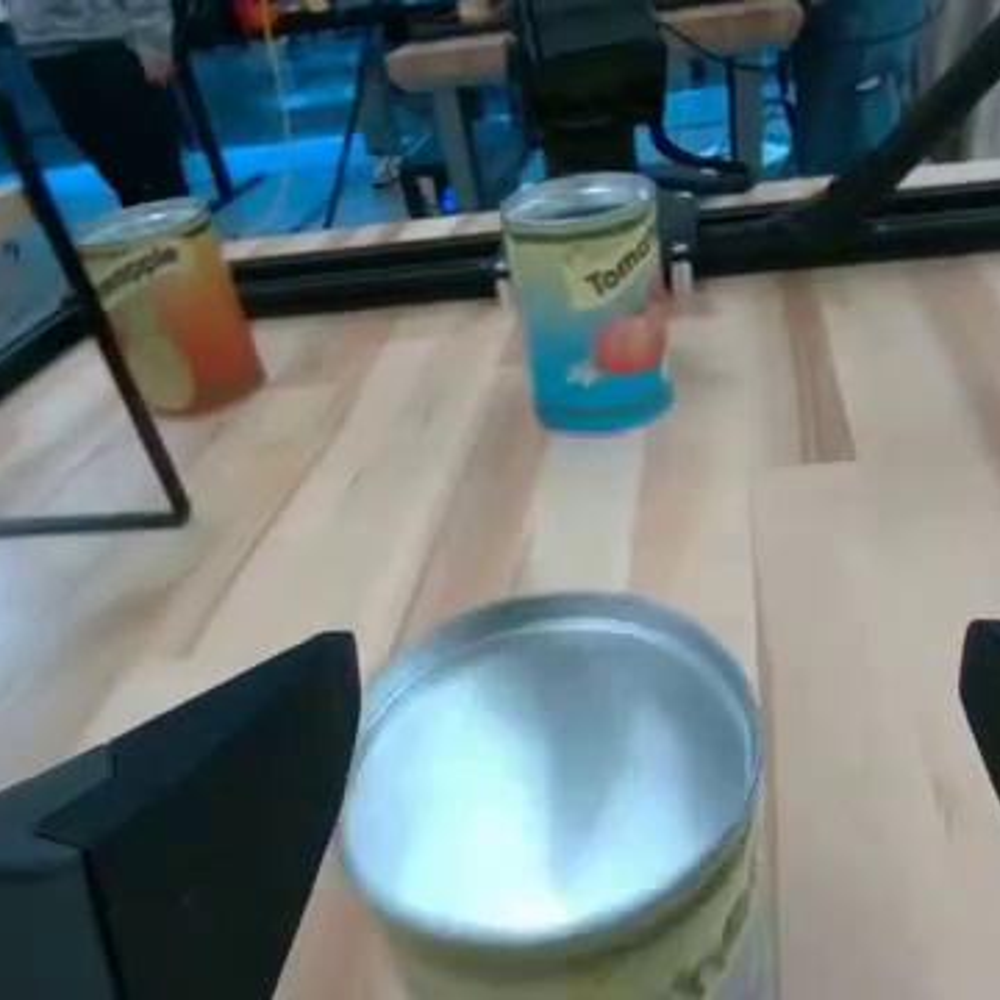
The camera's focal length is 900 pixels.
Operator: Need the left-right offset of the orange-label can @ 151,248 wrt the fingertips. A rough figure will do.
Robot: left by 22 centimeters
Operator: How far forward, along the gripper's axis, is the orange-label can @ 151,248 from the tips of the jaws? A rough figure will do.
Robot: approximately 36 centimeters
